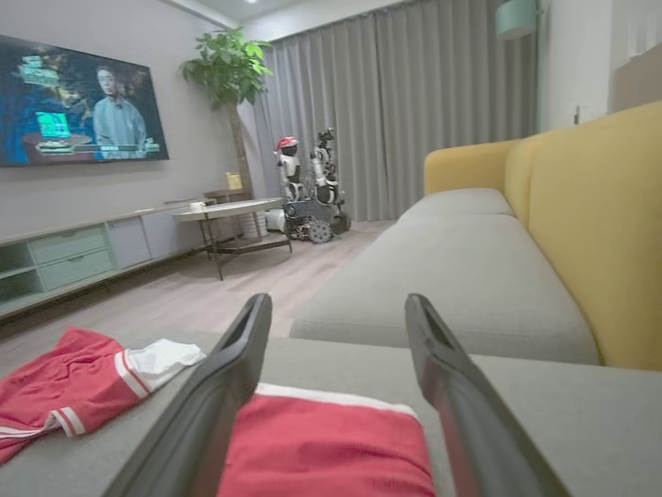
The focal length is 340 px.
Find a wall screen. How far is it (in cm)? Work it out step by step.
Pixel: (65, 103)
Edges: (61, 48), (67, 164)
Size in the image = √((67 − 61)² + (164 − 48)²) = 116 px
Actual size ≈ 72.6 cm
Distance from the camera = focal length × actual size ÷ size in the image = 340 × 72.6 ÷ 116 = 212.8 cm
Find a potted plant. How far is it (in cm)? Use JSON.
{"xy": [229, 70], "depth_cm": 310.7}
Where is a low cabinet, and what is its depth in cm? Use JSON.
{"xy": [29, 255], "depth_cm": 174.4}
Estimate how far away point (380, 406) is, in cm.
27.8
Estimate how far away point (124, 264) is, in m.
2.22
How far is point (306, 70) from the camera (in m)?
3.67
